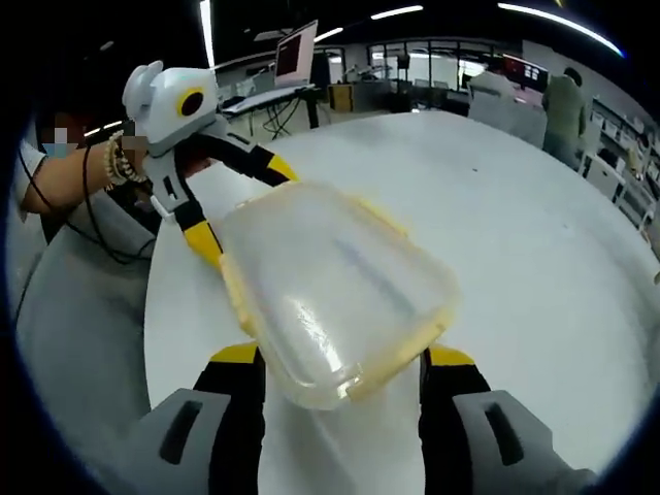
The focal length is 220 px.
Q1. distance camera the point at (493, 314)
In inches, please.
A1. Approx. 6.2in.

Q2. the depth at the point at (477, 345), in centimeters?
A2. Approx. 14.1cm.

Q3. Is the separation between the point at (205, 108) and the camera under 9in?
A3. Yes.

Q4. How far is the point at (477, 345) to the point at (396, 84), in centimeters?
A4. Approx. 563.5cm.

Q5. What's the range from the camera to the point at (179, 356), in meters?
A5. Approx. 0.155m.

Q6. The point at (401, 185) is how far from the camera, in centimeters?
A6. Approx. 31.8cm.

